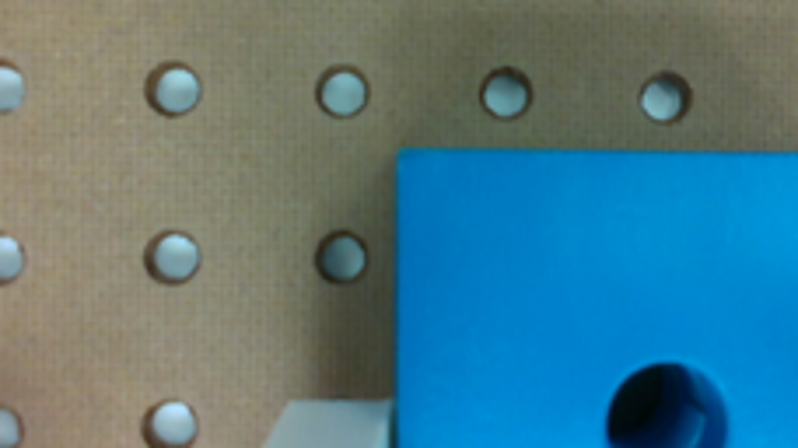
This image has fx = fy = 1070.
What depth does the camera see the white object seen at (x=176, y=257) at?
165 millimeters
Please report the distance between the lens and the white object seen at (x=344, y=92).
167 millimeters
